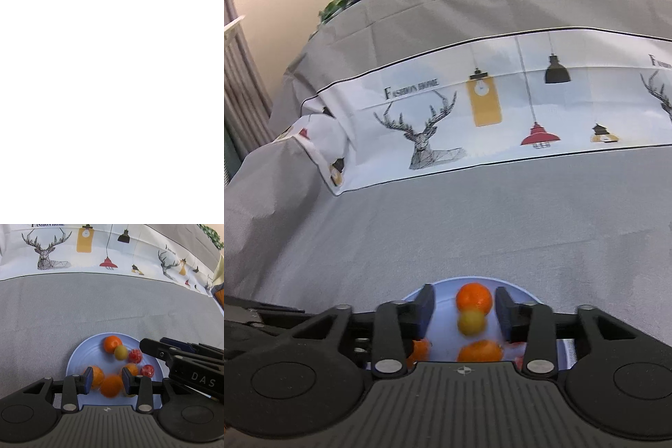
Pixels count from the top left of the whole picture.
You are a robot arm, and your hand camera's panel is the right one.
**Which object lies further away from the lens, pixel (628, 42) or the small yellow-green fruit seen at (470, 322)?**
Pixel (628, 42).

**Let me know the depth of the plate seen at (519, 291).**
Around 244 millimeters.

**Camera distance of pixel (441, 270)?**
Around 326 millimeters.

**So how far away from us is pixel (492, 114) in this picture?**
Around 524 millimeters.

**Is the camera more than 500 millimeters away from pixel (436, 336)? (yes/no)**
No.

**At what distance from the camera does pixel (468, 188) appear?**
Around 435 millimeters.

